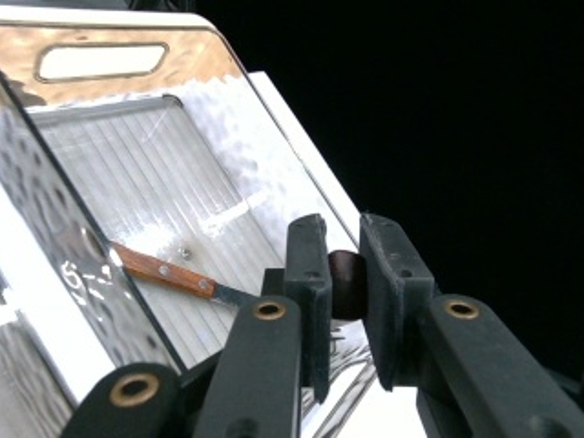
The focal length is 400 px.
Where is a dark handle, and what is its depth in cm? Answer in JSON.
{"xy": [345, 283], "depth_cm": 9.5}
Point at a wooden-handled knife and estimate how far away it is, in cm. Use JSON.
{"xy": [165, 272], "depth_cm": 25.0}
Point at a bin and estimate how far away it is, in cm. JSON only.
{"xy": [31, 179], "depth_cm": 19.5}
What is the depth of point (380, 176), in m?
1.003
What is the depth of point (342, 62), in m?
0.971
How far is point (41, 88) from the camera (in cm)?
23.8
